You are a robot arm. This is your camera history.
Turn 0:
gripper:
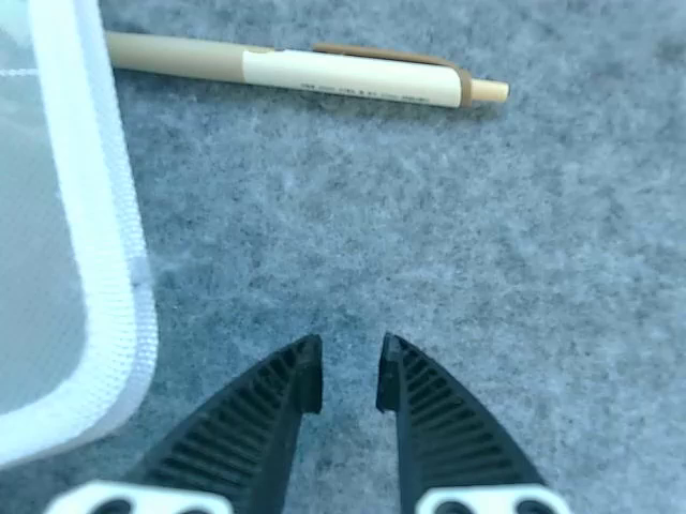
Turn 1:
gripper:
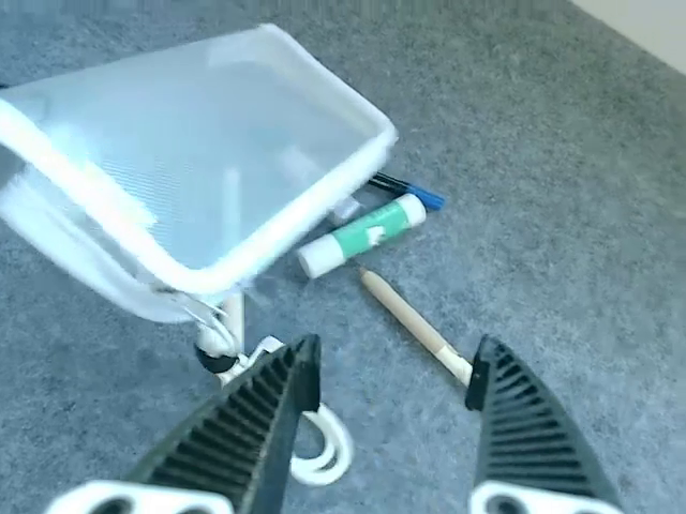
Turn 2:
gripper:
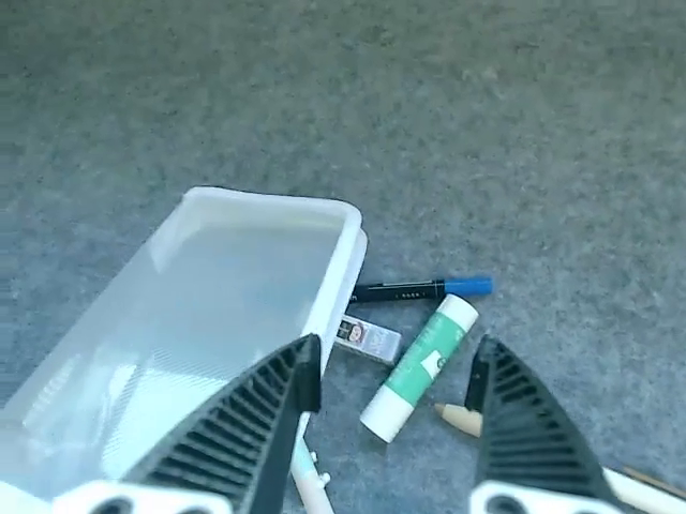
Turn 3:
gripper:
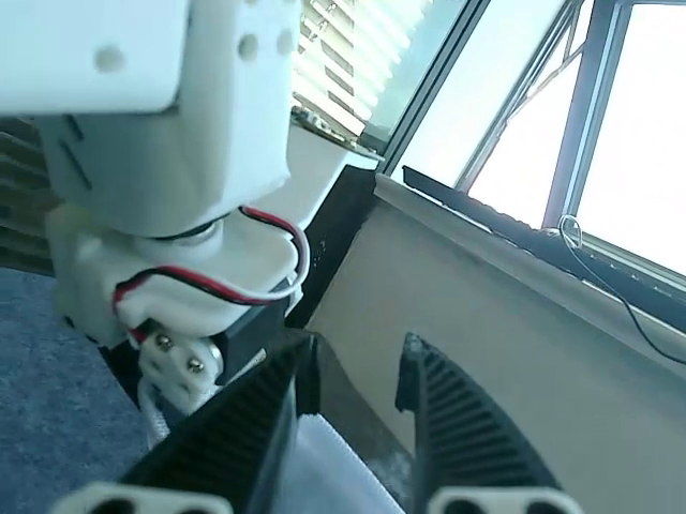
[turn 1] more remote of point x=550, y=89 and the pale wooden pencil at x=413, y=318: point x=550, y=89
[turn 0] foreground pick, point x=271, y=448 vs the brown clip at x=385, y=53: point x=271, y=448
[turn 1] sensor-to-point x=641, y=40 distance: 42.2cm
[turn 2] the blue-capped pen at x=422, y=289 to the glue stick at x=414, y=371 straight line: 4.8cm
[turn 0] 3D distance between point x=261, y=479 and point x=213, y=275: 8.0cm
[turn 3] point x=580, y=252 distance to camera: 45.7cm
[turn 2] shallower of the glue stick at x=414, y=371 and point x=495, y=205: the glue stick at x=414, y=371
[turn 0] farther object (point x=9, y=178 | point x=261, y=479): point x=9, y=178
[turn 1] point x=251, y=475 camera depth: 8.3cm
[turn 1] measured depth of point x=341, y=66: 36.2cm
